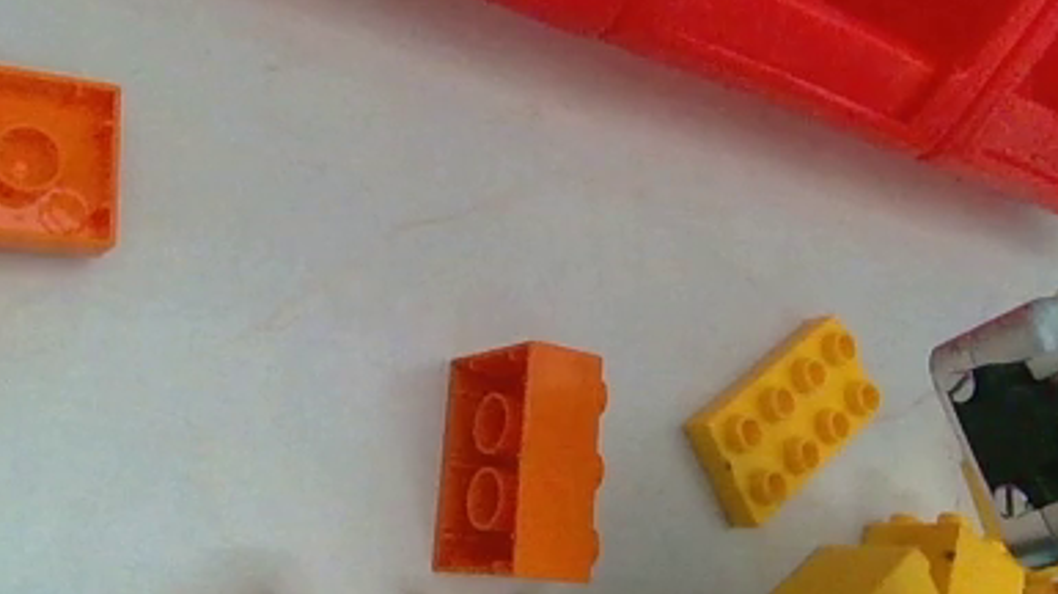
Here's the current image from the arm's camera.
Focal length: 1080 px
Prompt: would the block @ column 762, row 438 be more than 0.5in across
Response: Yes.

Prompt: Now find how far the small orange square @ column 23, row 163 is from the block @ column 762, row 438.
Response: 7.4in.

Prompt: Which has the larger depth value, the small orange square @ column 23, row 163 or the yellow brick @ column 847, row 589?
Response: The yellow brick.

